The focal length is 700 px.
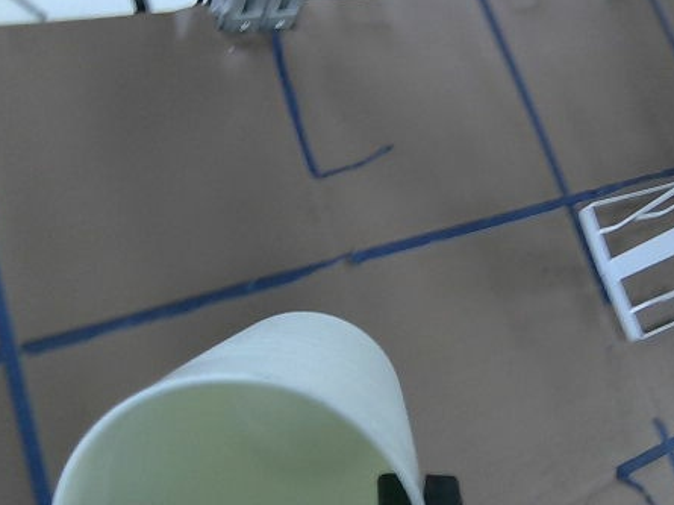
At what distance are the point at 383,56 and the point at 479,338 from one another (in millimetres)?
272

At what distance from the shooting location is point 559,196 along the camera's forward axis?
66.8cm

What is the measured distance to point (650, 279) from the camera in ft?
2.200

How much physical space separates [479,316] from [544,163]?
180 mm

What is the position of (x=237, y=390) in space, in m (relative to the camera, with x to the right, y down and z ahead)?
(-0.030, 0.042, 0.214)

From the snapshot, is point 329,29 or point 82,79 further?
point 329,29

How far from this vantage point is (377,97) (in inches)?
24.94

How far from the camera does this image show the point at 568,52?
2.406ft

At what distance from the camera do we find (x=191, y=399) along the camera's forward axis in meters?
0.205

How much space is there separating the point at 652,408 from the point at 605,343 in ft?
0.239

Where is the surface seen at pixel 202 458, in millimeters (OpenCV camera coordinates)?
(-38, 59, 201)

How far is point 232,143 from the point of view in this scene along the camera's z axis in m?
0.572

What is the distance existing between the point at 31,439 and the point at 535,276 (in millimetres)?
424

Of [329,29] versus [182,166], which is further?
[329,29]

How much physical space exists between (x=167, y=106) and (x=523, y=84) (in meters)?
0.352

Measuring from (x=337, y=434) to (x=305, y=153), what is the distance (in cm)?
40.4

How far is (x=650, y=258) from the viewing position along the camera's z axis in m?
0.609

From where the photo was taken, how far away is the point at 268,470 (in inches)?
8.41

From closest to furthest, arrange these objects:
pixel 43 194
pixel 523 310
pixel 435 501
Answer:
pixel 435 501, pixel 43 194, pixel 523 310

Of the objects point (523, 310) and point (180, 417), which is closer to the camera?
point (180, 417)

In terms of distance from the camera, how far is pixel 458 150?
2.117 feet

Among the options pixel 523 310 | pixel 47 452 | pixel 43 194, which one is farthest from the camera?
pixel 523 310

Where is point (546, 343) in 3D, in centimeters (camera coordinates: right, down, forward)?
(18.4, 8.0, 60.9)
